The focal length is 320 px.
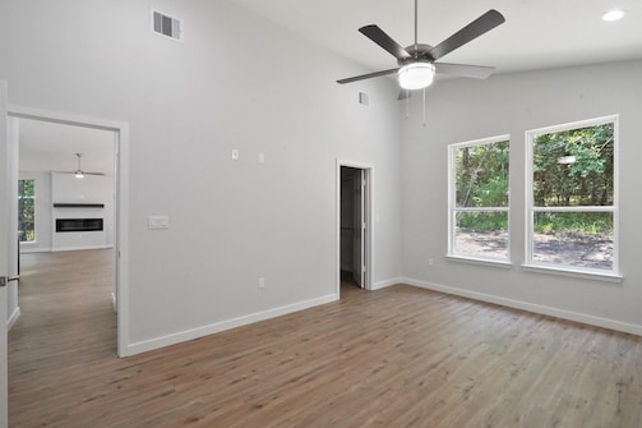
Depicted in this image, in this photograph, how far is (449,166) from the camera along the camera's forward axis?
17.1ft

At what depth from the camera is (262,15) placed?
3836 millimetres

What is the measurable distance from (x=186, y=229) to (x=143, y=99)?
1297mm

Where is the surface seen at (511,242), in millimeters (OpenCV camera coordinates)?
(2712, 403, 4505)

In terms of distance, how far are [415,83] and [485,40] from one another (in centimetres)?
170

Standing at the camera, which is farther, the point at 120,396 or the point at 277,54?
the point at 277,54

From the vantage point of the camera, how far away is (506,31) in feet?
10.8

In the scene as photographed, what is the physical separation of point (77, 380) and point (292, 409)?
1.80m

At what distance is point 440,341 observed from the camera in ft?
10.8

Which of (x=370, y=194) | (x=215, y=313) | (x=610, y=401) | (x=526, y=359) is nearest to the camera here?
(x=610, y=401)

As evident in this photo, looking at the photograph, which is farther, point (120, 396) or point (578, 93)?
point (578, 93)

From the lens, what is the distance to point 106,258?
365 inches

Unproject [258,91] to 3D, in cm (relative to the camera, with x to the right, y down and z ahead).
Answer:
(-75, -146, 386)

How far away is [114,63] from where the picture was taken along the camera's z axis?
2.89 metres

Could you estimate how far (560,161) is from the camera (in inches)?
162

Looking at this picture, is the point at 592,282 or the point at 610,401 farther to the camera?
the point at 592,282

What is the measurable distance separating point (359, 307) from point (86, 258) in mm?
8652

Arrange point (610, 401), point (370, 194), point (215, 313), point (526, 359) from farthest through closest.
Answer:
1. point (370, 194)
2. point (215, 313)
3. point (526, 359)
4. point (610, 401)

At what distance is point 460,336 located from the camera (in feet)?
11.3

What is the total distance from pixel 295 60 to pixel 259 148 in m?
1.33

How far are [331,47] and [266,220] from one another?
2.60 m

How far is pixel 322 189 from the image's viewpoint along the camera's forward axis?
15.0 feet

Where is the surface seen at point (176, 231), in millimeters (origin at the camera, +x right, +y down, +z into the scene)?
(-1452, 182, 3246)
